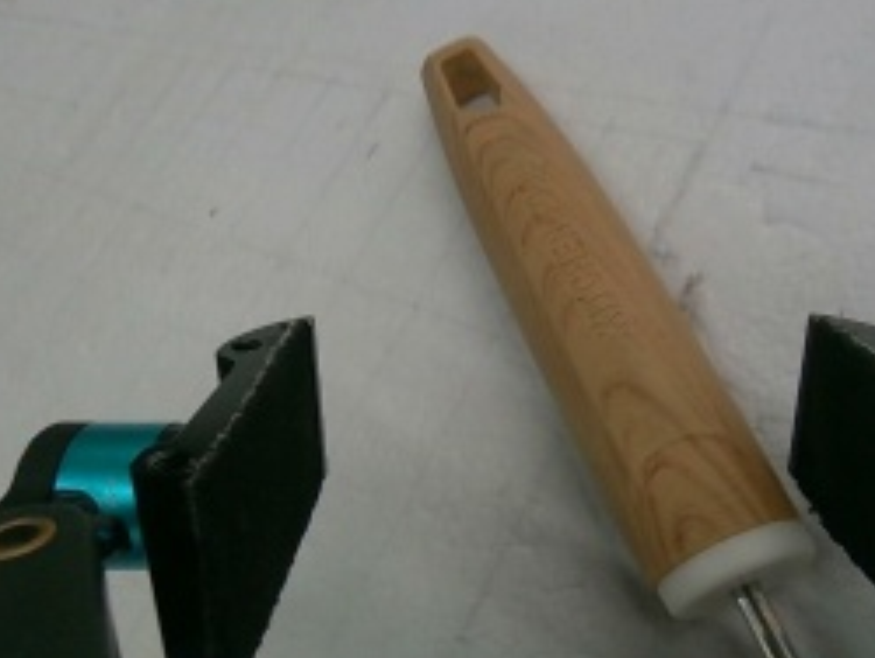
- Any idea how wide the tapered wooden handle is (centimetres)?
- 2.3 centimetres.
- Give me the depth of the tapered wooden handle. Use centimetres.
- 11.6 centimetres.
